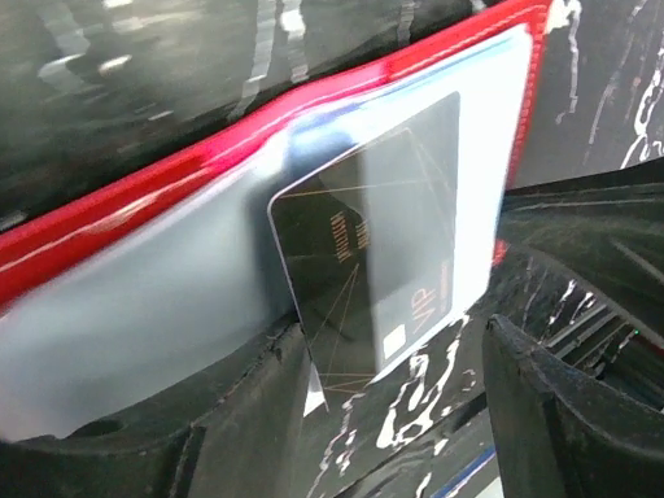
**Question:** Depth to pixel <22, 284>, please.
**Answer:** Approximately 9.5 cm.

**Question:** Pixel <231, 327> — depth?
**Answer:** 13.0 cm, roughly.

**Question:** Depth order question: does pixel <166, 138> come after pixel <597, 317> going away from the camera?
**Answer:** no

**Question:** Please report the distance between the lens and pixel <152, 187>.
**Answer:** About 10.1 cm.

**Question:** How far does pixel <78, 147> lie from the point of view of this shot?
**Answer:** 9.4 cm or so.

**Question:** From where this photo was taken, how far away is pixel <282, 117>?
**Answer:** It's roughly 11.1 cm from the lens.

